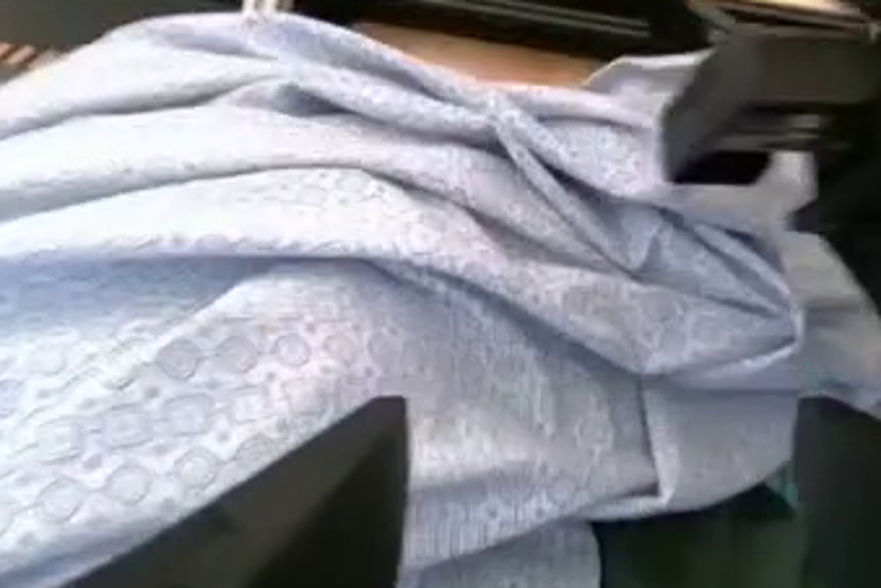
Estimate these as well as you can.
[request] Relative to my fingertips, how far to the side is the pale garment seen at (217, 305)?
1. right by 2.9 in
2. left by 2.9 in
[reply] 2.
